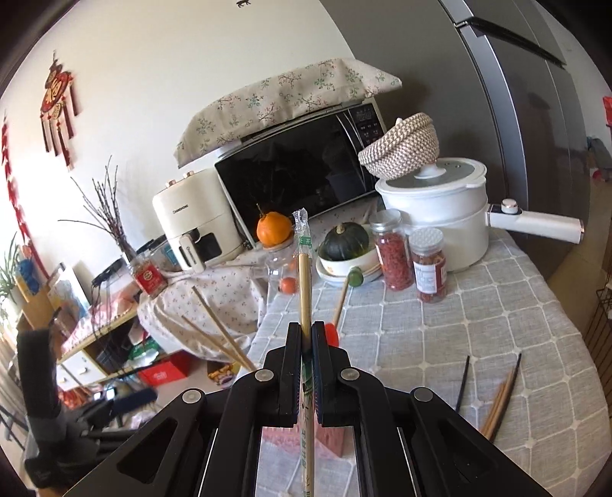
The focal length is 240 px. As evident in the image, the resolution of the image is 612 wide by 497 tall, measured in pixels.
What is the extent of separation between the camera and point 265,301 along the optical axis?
657mm

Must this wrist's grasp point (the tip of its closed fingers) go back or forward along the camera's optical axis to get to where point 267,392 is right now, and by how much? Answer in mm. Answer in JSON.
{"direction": "back", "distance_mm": 57}

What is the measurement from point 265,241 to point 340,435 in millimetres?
401

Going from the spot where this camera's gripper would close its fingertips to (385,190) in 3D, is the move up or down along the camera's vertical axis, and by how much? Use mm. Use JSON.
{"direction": "up", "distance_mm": 179}

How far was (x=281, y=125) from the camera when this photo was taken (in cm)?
49.5

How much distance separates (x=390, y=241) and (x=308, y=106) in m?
0.375

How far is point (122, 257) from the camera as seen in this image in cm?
83.8

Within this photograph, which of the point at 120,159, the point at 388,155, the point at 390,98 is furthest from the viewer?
the point at 120,159

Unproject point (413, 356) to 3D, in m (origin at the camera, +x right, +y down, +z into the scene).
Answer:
(0.153, 0.127, 0.301)

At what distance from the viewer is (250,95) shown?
0.431m

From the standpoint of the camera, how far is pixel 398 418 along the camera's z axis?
0.203 feet

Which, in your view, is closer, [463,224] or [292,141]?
[463,224]

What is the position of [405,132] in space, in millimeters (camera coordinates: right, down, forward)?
(163, -228, 321)

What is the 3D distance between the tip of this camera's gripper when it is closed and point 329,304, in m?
0.349

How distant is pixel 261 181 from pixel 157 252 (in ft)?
1.504

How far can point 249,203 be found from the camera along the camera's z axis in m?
0.562

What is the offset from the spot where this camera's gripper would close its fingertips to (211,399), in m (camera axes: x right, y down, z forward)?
(-0.034, 0.007, -0.063)

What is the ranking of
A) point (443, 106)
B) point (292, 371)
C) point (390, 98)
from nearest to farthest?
point (292, 371), point (443, 106), point (390, 98)

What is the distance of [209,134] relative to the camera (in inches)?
17.35

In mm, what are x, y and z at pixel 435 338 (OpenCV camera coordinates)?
(191, 104, 306)

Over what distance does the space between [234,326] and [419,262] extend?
1.868ft

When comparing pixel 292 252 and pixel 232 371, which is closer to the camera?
pixel 292 252

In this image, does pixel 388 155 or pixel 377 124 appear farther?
pixel 377 124

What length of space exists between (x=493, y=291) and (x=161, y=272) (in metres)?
0.905

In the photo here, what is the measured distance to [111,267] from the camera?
2.678 feet

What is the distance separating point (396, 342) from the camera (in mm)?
335

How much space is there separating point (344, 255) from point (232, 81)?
773mm
